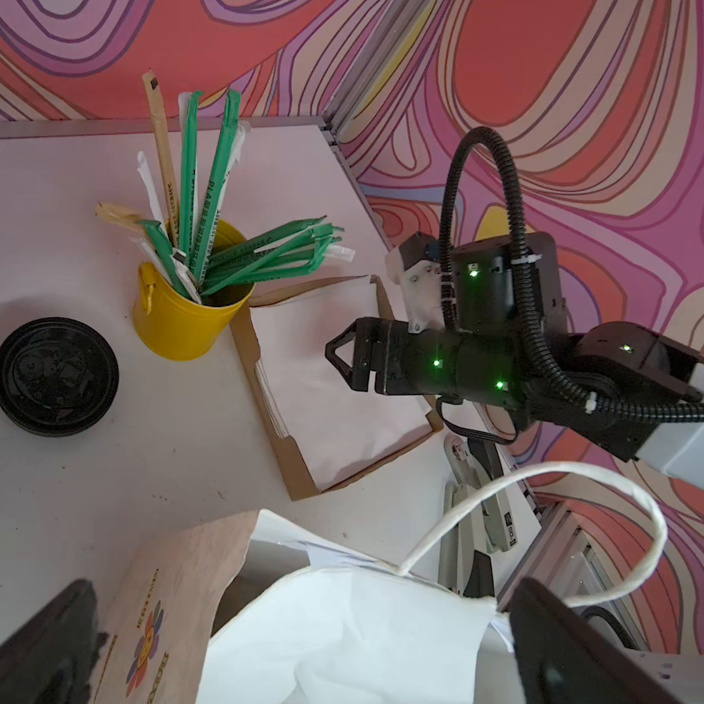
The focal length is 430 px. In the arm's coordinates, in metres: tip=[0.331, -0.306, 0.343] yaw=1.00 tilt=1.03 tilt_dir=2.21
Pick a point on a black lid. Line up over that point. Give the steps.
Black lid: pixel (53, 367)
Spot straight below the gripper: (100, 598)
Error right in the image ~ -0.072 m
Error up in the image ~ 0.166 m
Image right, in the arm's axes = (cos(yaw), sin(yaw)) = (cos(1.00), sin(1.00)) = (0.540, 0.841)
Image up, in the arm's axes = (-sin(yaw), cos(yaw)) = (-0.841, 0.540)
Move = error right * image right + error up * image up = -0.072 * (0.540, 0.841) + 0.166 * (-0.841, 0.540) = (-0.178, 0.029) m
New position = tip + move = (0.331, -0.306) + (-0.178, 0.029) = (0.153, -0.277) m
Distance to move = sqrt((-0.178)**2 + 0.029**2) = 0.180 m
Already lined up (within 0.02 m)? 0.180 >= 0.02, so no
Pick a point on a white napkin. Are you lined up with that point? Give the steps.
White napkin: pixel (348, 428)
Spot straight below the gripper: (100, 598)
Error right in the image ~ 0.224 m
Error up in the image ~ 0.160 m
Image right, in the arm's axes = (cos(yaw), sin(yaw)) = (cos(1.00), sin(1.00)) = (0.540, 0.841)
Image up, in the arm's axes = (-sin(yaw), cos(yaw)) = (-0.841, 0.540)
Move = error right * image right + error up * image up = 0.224 * (0.540, 0.841) + 0.160 * (-0.841, 0.540) = (-0.014, 0.275) m
New position = tip + move = (0.331, -0.306) + (-0.014, 0.275) = (0.317, -0.031) m
Distance to move = sqrt((-0.014)**2 + 0.275**2) = 0.275 m
Lined up (within 0.02 m)? 0.275 >= 0.02, so no
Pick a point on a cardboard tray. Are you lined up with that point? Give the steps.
Cardboard tray: pixel (302, 489)
Spot straight below the gripper: (100, 598)
Error right in the image ~ 0.172 m
Error up in the image ~ 0.094 m
Image right, in the arm's axes = (cos(yaw), sin(yaw)) = (cos(1.00), sin(1.00)) = (0.540, 0.841)
Image up, in the arm's axes = (-sin(yaw), cos(yaw)) = (-0.841, 0.540)
Move = error right * image right + error up * image up = 0.172 * (0.540, 0.841) + 0.094 * (-0.841, 0.540) = (0.014, 0.195) m
New position = tip + move = (0.331, -0.306) + (0.014, 0.195) = (0.345, -0.111) m
Distance to move = sqrt(0.014**2 + 0.195**2) = 0.196 m
Lined up (within 0.02 m)? 0.196 >= 0.02, so no
